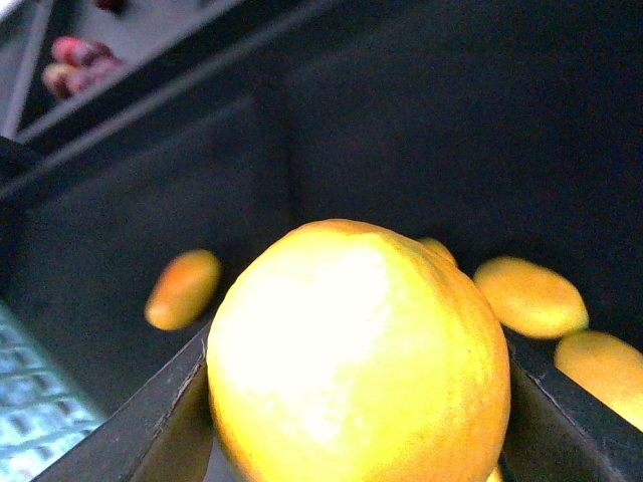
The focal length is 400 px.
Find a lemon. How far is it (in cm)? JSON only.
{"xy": [358, 360], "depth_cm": 6.4}
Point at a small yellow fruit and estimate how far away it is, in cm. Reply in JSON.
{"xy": [534, 301], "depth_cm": 30.2}
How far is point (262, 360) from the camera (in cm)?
6.9
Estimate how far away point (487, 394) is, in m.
0.068
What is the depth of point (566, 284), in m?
0.308
